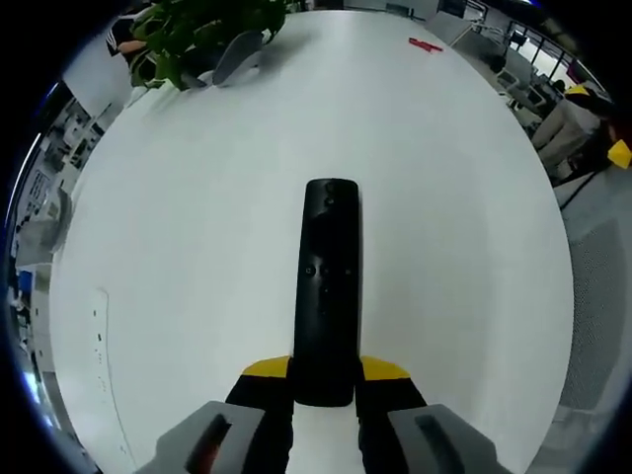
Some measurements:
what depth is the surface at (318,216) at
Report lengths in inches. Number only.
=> 5.0
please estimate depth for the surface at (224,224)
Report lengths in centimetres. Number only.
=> 15.6
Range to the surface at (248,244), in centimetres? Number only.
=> 15.0
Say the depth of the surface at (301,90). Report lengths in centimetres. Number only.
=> 20.4
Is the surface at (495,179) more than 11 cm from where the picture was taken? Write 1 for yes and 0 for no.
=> 1
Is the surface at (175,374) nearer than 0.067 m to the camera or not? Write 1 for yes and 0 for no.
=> 0
